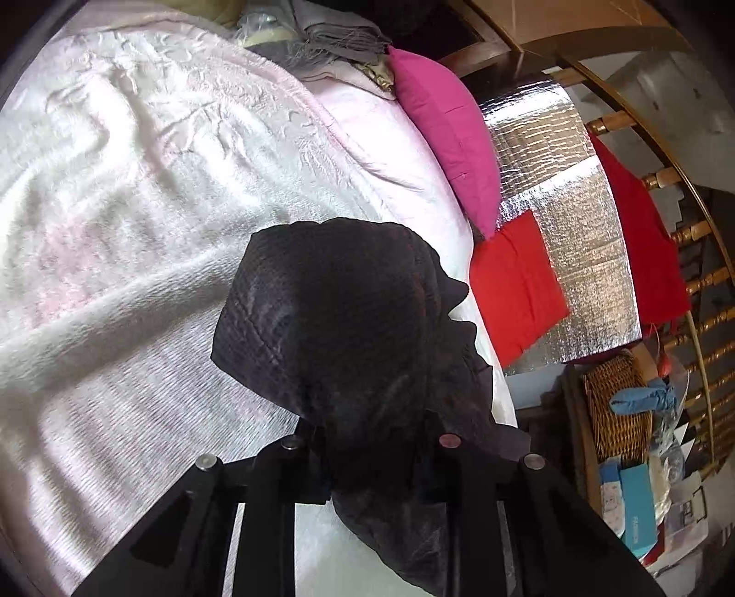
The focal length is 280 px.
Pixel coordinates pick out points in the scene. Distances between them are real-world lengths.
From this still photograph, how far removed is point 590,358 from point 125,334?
1.152m

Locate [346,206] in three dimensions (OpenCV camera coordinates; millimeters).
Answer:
(-22, -118, 295)

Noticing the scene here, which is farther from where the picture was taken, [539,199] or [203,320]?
[539,199]

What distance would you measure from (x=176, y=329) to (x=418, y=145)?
48.3 centimetres

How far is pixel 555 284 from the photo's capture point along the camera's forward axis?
0.773 meters

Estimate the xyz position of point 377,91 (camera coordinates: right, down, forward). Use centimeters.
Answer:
(1.9, -38.7, 38.1)

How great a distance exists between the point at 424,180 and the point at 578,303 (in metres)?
0.697

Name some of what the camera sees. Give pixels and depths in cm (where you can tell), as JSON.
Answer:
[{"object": "white-pink fleece blanket", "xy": [137, 206], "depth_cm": 10.7}, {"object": "silver foil mat", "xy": [579, 229], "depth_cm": 66.2}, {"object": "black garment", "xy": [340, 312]}, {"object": "red cloth", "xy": [519, 285], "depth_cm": 73.9}, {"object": "wicker basket", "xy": [617, 437]}, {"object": "magenta pillow", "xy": [450, 137], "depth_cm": 40.0}]

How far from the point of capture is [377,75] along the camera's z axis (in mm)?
368

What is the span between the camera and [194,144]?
0.149m

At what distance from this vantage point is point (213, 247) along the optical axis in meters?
0.144

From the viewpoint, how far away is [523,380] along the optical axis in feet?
3.117

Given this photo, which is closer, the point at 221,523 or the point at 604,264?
the point at 221,523

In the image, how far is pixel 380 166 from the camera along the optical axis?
0.411m

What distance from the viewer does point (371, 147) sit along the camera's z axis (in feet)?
1.324

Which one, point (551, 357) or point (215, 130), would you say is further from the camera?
point (551, 357)

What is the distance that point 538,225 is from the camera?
0.728 meters

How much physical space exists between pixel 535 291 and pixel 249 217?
837 millimetres
